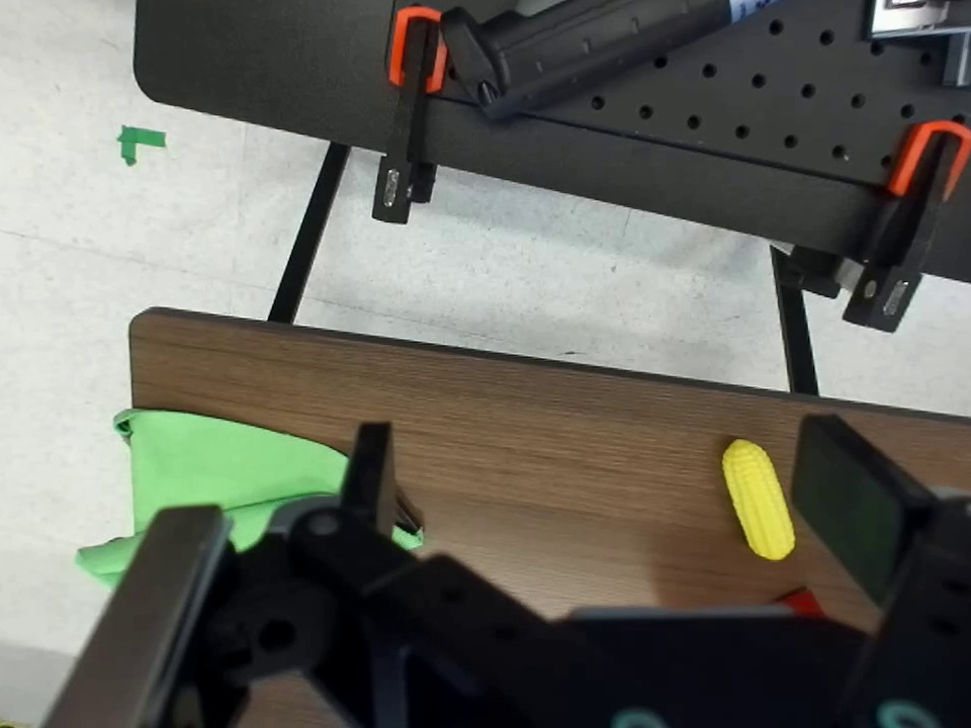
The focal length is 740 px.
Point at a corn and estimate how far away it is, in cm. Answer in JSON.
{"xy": [757, 498], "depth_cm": 50.1}
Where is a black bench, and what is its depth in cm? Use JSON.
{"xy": [695, 162], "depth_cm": 43.7}
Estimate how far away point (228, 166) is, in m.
1.26
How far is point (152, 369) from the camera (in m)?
0.54
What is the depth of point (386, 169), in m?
0.42
